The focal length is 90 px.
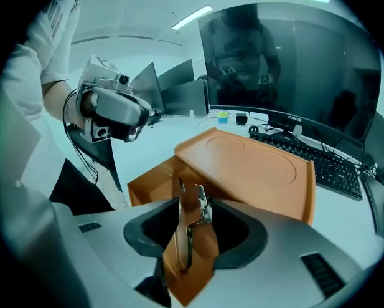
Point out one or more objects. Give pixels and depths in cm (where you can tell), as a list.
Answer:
- orange box [144,182]: 18.6 cm
- dark monitor [292,68]
- black keyboard [318,161]

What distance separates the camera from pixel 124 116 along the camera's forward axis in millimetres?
101

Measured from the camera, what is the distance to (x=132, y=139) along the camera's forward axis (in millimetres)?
181

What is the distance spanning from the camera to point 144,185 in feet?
0.616

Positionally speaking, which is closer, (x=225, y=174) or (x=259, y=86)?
(x=225, y=174)

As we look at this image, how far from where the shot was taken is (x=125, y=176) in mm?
272

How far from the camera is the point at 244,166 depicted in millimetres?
142

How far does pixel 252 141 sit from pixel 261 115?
504 mm

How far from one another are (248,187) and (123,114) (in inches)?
7.45

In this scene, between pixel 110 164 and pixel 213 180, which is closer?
pixel 213 180

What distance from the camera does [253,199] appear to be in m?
0.098

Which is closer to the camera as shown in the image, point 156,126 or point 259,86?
point 259,86

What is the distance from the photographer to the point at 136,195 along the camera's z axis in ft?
0.567

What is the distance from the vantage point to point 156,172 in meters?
0.193

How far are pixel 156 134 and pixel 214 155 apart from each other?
44.1 cm

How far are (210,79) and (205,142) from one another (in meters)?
0.265

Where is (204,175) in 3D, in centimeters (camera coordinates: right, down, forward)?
(2.0, 3.4, 15.0)

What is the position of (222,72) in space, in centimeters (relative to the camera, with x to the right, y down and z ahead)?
(10.4, -27.8, 25.2)
